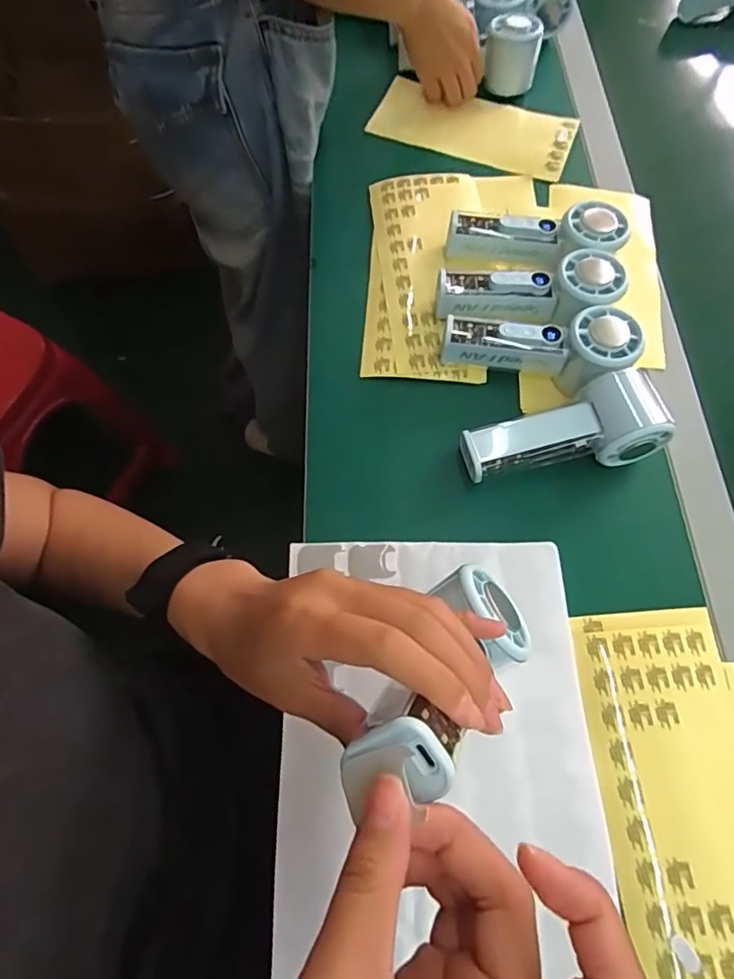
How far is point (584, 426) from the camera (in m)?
0.41
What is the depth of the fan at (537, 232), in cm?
48.3
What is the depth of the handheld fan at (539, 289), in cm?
46.5
